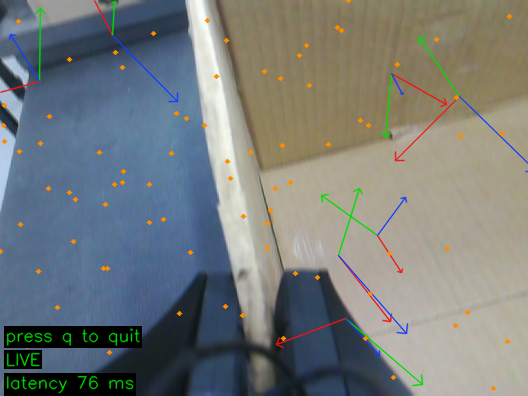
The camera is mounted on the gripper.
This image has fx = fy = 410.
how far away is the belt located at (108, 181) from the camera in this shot About 24.9 in.
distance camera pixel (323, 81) About 11.0 in.
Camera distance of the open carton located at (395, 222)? About 12.1 in.
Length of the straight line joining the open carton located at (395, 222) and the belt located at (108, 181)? About 18.3 in.
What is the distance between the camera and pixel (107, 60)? About 32.0 in.
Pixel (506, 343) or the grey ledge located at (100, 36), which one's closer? Pixel (506, 343).
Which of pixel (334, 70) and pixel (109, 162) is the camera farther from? Pixel (109, 162).
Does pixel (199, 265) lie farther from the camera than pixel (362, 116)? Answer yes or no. Yes.
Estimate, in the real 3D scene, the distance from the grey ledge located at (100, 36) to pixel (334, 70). About 26.5 in.
